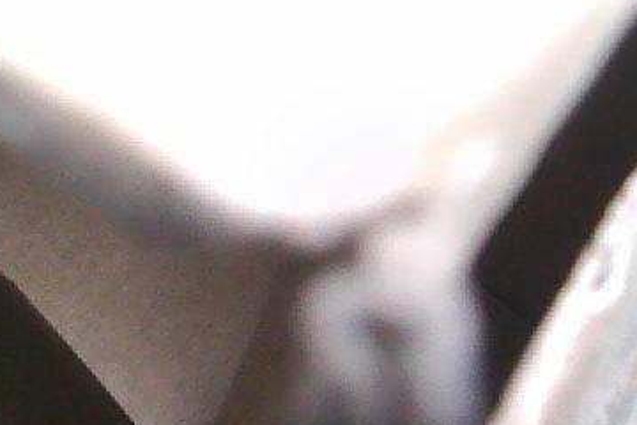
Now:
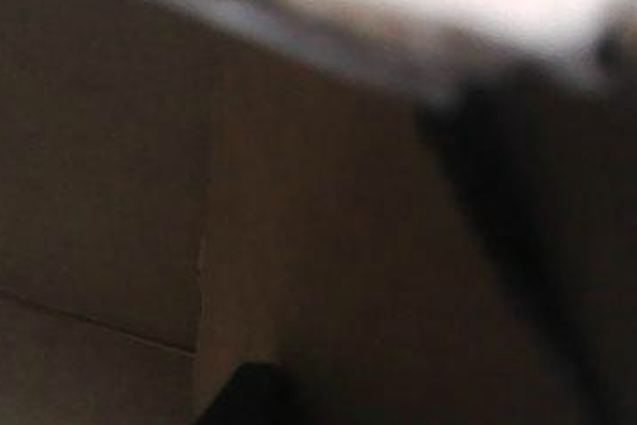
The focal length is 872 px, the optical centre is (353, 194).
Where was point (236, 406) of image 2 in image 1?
on the gripper
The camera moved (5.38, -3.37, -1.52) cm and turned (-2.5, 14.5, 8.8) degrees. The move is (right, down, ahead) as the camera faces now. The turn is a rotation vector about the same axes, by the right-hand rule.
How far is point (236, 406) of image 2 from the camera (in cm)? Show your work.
Same point in image 1: it moves with the camera, so can't triangulate
Estimated depth ≈ 10.2 cm
